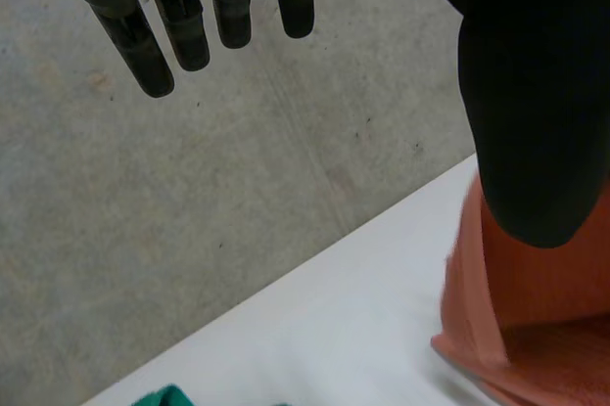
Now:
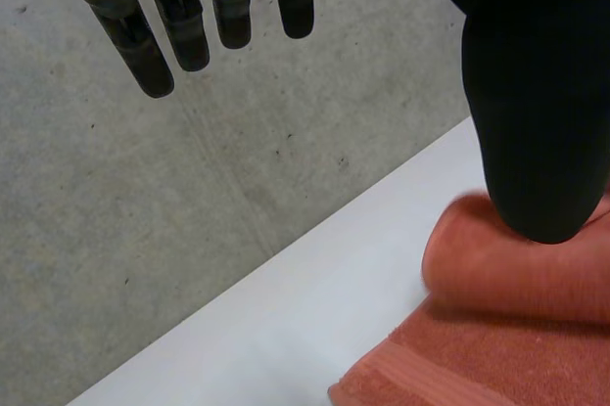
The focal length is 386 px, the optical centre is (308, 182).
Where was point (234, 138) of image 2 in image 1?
[318, 120]
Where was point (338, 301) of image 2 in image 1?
[421, 272]
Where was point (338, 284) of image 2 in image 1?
[420, 257]
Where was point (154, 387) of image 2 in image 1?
[249, 338]
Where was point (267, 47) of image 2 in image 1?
[351, 35]
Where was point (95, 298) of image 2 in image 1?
[194, 258]
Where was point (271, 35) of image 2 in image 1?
[355, 24]
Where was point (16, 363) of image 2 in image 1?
[131, 307]
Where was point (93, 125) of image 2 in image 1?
[198, 104]
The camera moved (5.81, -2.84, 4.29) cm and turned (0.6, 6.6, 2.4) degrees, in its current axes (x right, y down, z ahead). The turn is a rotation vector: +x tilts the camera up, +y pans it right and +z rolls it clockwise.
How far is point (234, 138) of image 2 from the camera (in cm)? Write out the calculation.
Match in image 1: (318, 120)
Lens distortion: small
Without the rotation = (318, 120) rotated by (-0.6, -6.6, -2.4) degrees = (271, 124)
Parallax in x = 271 − 234 = 37 px
Pixels from centre = 271 − 308 = -37 px
Depth = (focal length × move right − pixels from centre × move ahead) / parallax = (386 × 5.81 − (-37) × 4.29) / 37 = (2242.66 − (-158.73)) / 37 = 2401.39 / 37 = 64.9 cm
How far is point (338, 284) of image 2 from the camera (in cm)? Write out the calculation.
Match in image 1: (420, 257)
Lens distortion: small
Without the rotation = (420, 257) rotated by (-0.6, -6.6, -2.4) degrees = (376, 255)
Parallax in x = 376 − 338 = 38 px
Pixels from centre = 376 − 308 = 68 px
Depth = (focal length × move right − pixels from centre × move ahead) / parallax = (386 × 5.81 − 68 × 4.29) / 38 = (2242.66 − 291.72) / 38 = 1950.94 / 38 = 51.3 cm
